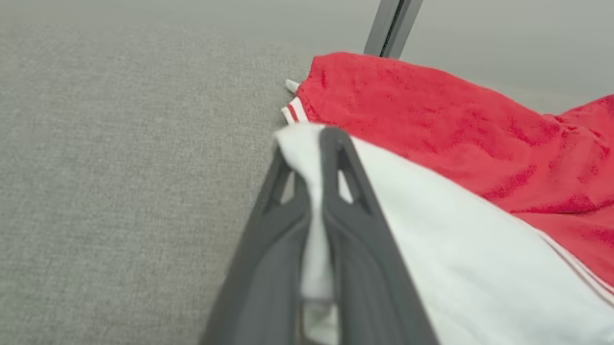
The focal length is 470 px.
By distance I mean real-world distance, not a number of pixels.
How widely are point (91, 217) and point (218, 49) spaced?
0.665 ft

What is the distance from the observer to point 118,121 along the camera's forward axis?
270mm

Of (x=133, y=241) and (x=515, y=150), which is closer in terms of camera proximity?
(x=133, y=241)

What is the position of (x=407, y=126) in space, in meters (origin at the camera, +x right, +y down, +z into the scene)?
(0.067, -0.031, 0.307)

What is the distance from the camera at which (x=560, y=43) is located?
2.462 ft

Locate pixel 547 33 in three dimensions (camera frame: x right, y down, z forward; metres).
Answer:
(0.399, -0.230, 0.737)

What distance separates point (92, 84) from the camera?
0.292 m

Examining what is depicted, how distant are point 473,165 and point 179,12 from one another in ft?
1.750

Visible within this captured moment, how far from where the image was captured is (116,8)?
26.25 inches

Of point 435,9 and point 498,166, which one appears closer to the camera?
point 498,166

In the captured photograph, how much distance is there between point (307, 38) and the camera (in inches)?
28.19

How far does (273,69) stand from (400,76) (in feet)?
0.332

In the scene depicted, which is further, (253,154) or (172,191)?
(253,154)

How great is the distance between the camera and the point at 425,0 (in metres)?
0.693

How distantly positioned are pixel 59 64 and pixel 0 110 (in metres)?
0.060

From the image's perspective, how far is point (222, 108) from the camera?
11.86 inches

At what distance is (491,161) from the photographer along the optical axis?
30.3 cm
